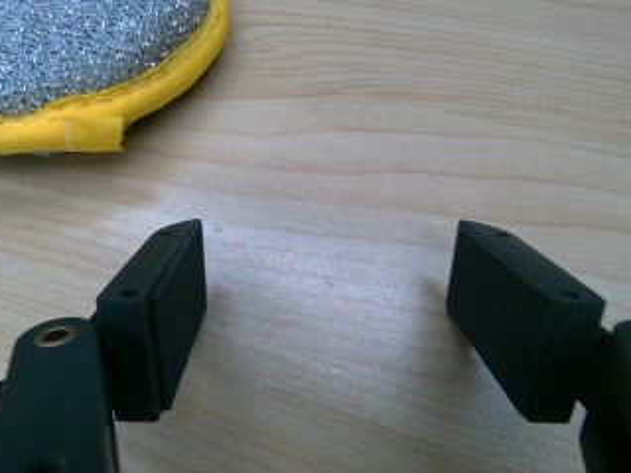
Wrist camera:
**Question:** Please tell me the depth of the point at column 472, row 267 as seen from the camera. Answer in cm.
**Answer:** It's 8.5 centimeters away.

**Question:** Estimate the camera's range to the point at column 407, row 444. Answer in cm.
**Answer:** 9.4 centimeters or so.

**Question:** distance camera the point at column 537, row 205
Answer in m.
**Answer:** It's about 0.126 meters away.

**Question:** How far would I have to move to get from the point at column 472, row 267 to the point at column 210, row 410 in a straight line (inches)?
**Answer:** It's about 2.5 inches.

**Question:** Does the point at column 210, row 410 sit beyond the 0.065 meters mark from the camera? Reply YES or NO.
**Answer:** YES

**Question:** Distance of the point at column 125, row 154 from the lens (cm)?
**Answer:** The camera is 12.6 centimeters from the point at column 125, row 154.

